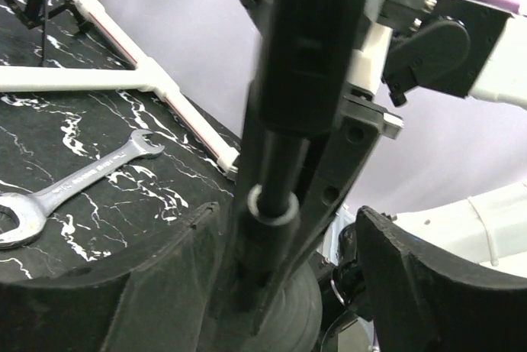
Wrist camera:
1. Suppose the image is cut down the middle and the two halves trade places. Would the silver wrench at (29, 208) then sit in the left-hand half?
No
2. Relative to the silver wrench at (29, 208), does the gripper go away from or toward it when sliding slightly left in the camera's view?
Toward
